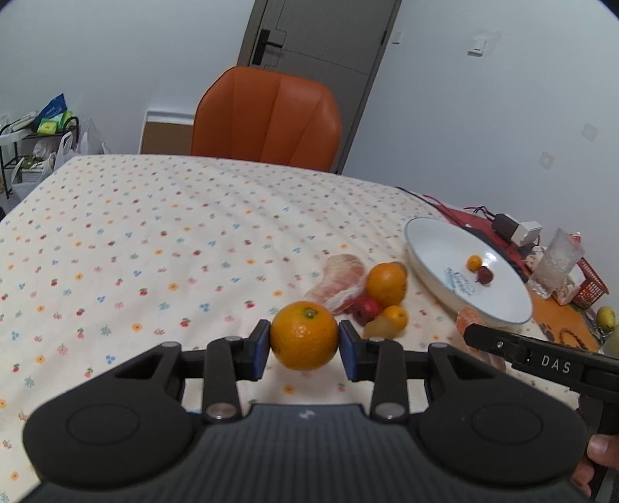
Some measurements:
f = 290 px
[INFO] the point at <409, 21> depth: 49 inches
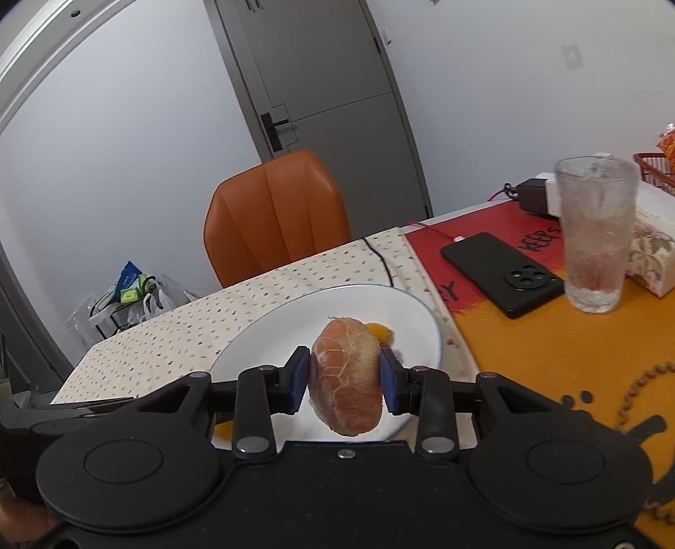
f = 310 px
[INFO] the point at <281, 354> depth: 12 inches
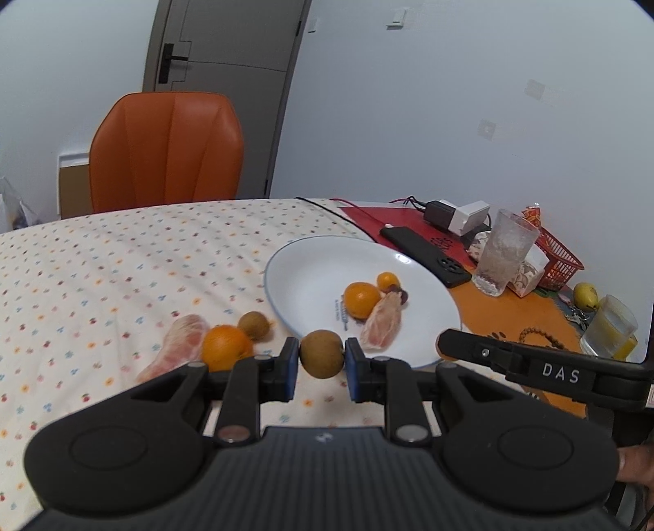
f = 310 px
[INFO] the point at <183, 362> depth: 8 inches
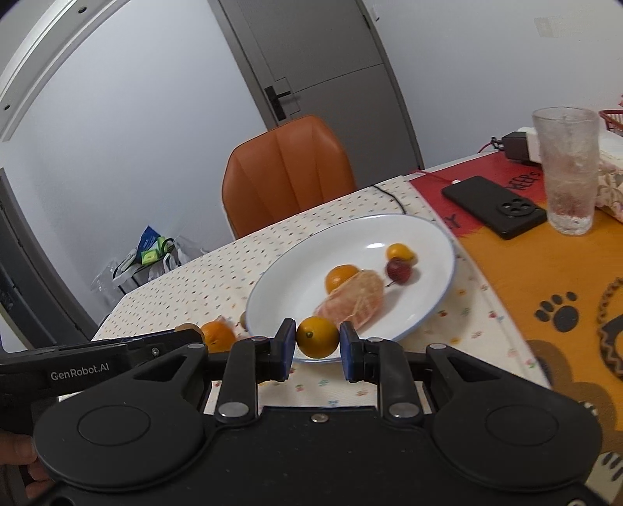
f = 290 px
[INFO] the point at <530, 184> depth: 13 inches
